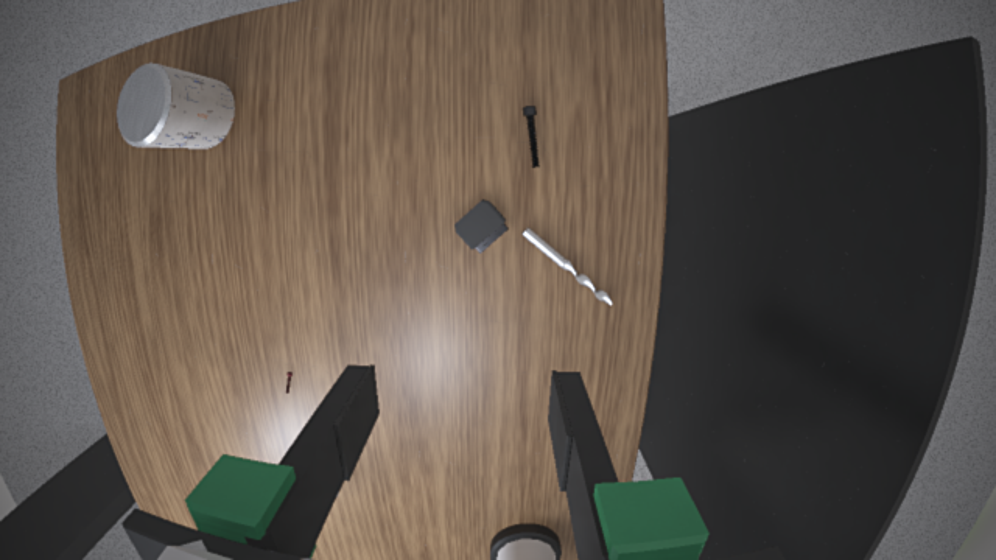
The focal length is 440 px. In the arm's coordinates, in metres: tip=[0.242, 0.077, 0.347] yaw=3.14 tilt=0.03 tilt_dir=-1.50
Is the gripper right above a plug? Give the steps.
Plug: pixel (481, 226)
Going straight down, the gripper lands at: (489, 245)
Offset right in the picture ≈ -0.007 m
Offset up in the picture ≈ 0.019 m
Picture right, in the arm's axes = (cos(yaw), sin(yaw)) = (cos(3.14), sin(3.14)) = (-1.000, 0.002)
Picture up, in the arm's axes = (-sin(yaw), cos(yaw)) = (-0.002, -1.000)
Move = offset right * picture right + offset up * picture up = -0.007 * (-1.000, 0.002) + 0.019 * (-0.002, -1.000) = (0.007, -0.019) m
Target = tip + move = (0.242, 0.077) + (0.007, -0.019) = (0.249, 0.058) m
Length of the move = sqrt(0.007^2 + (-0.019)^2) = 0.02025 m
Lined up (within 0.02 m)? 0.02025 >= 0.02, so no
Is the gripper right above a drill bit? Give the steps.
Drill bit: pixel (564, 263)
Going straight down, the gripper lands at: (489, 245)
Offset right in the picture ≈ 0.068 m
Offset up in the picture ≈ -0.014 m
Picture right, in the arm's axes = (cos(yaw), sin(yaw)) = (cos(3.14), sin(3.14)) = (-1.000, 0.002)
Picture up, in the arm's axes = (-sin(yaw), cos(yaw)) = (-0.002, -1.000)
Move = offset right * picture right + offset up * picture up = 0.068 * (-1.000, 0.002) + (-0.014) * (-0.002, -1.000) = (-0.068, 0.014) m
Target = tip + move = (0.242, 0.077) + (-0.068, 0.014) = (0.174, 0.091) m
Length of the move = sqrt((-0.068)^2 + 0.014^2) = 0.069 m
Lined up (within 0.02 m)? 0.069 >= 0.02, so no
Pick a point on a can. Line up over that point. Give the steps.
Can: pixel (173, 109)
Going straight down, the gripper lands at: (489, 245)
Offset right in the picture ≈ -0.263 m
Offset up in the picture ≈ 0.132 m
Picture right, in the arm's axes = (cos(yaw), sin(yaw)) = (cos(3.14), sin(3.14)) = (-1.000, 0.002)
Picture up, in the arm's axes = (-sin(yaw), cos(yaw)) = (-0.002, -1.000)
Move = offset right * picture right + offset up * picture up = -0.263 * (-1.000, 0.002) + 0.132 * (-0.002, -1.000) = (0.263, -0.133) m
Target = tip + move = (0.242, 0.077) + (0.263, -0.133) = (0.505, -0.056) m
Length of the move = sqrt(0.263^2 + (-0.133)^2) = 0.295 m
Lined up before moving (within 0.02 m)? 0.295 >= 0.02, so no
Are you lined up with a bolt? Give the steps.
Bolt: pixel (533, 133)
Going straight down, the gripper lands at: (489, 245)
Offset right in the picture ≈ 0.037 m
Offset up in the picture ≈ 0.103 m
Picture right, in the arm's axes = (cos(yaw), sin(yaw)) = (cos(3.14), sin(3.14)) = (-1.000, 0.002)
Picture up, in the arm's axes = (-sin(yaw), cos(yaw)) = (-0.002, -1.000)
Move = offset right * picture right + offset up * picture up = 0.037 * (-1.000, 0.002) + 0.103 * (-0.002, -1.000) = (-0.037, -0.103) m
Target = tip + move = (0.242, 0.077) + (-0.037, -0.103) = (0.205, -0.026) m
Length of the move = sqrt((-0.037)^2 + (-0.103)^2) = 0.109 m
Lined up (within 0.02 m)? 0.109 >= 0.02, so no
